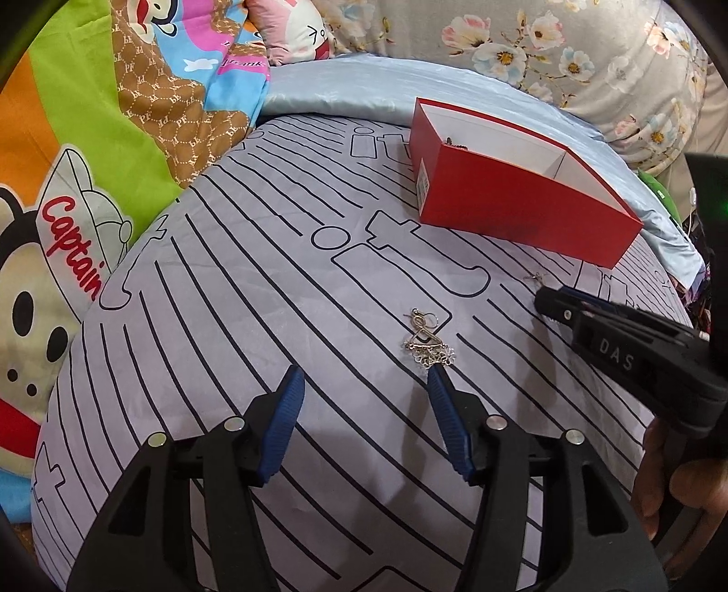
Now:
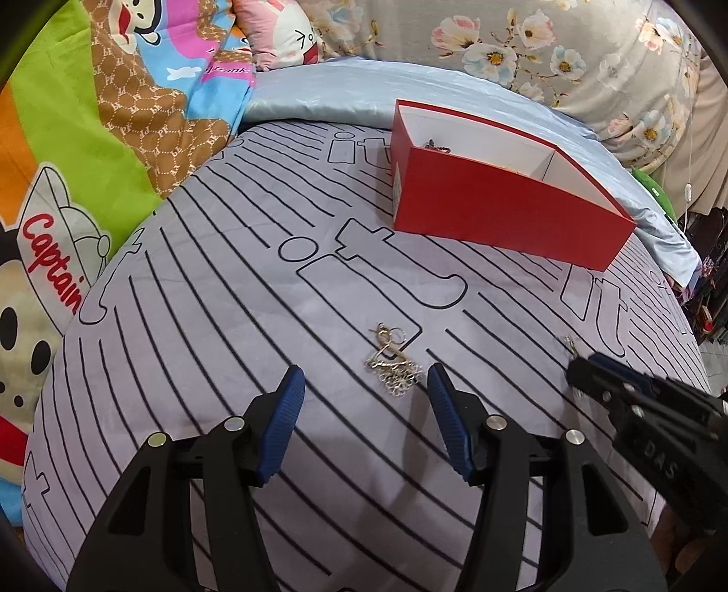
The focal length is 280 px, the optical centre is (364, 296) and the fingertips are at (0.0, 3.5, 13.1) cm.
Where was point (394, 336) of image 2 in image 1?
[427, 321]
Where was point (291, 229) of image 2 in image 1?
[321, 218]
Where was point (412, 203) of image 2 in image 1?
[436, 197]
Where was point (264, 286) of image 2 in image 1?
[299, 272]
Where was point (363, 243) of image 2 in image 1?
[392, 234]
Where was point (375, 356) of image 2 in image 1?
[411, 339]
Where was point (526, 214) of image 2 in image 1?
[542, 211]
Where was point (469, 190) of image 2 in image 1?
[491, 187]
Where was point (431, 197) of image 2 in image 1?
[456, 193]
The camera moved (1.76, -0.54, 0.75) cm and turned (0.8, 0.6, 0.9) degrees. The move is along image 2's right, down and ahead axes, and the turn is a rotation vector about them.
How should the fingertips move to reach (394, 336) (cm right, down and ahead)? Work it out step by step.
In image 1: (427, 321)
Lens distortion: small
Without the rotation = (427, 321) rotated by (-0.8, -0.6, -0.9) degrees = (424, 324)
Shift in x = 424 − 394 = 30 px
Pixels from centre = 424 − 364 = 60 px
Depth = (focal length × move right − pixels from centre × move ahead) ÷ shift = (280 × 1.76 − 60 × 0.75) ÷ 30 = (492.8 − 45) ÷ 30 = 447.8 ÷ 30 = 14.9 cm
Right of the camera = (x − centre x) × depth ÷ focal length = (394 − 364) × 14.9 ÷ 280 = 1.6 cm
Down from the camera = (y − centre y) × depth ÷ focal length = (336 − 296) × 14.9 ÷ 280 = 2.1 cm
Offset = (right, down, depth) − fingertips = (1.6, 2.1, 14.9) − (0.0, 3.5, 13.1) = (1.6, -1.4, 1.8) cm
Between the fingers? no
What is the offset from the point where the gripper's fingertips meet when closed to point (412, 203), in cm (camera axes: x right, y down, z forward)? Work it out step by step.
In image 1: (436, 197)
Lens distortion: too large to triangulate
Depth by eye ≈ 18.0 cm
Right of the camera ≈ 3.2 cm
Down from the camera ≈ -6.2 cm
Offset = (right, down, depth) − fingertips = (3.2, -6.2, 18.0) − (0.0, 3.5, 13.1) = (3.2, -9.7, 4.9) cm
Between the fingers? no
